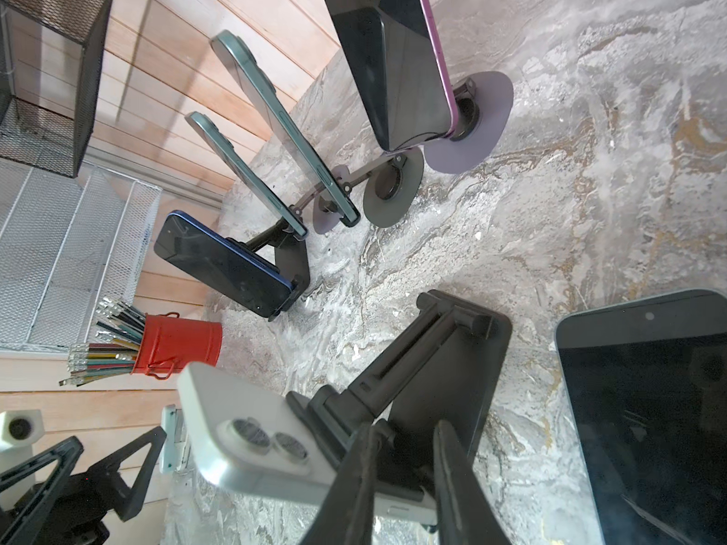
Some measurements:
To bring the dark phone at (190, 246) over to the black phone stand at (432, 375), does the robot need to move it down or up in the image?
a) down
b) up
a
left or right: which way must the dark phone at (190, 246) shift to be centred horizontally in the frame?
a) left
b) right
b
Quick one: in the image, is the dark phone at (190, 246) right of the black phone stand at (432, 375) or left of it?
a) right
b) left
b
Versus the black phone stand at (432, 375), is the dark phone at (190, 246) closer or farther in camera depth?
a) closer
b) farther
b
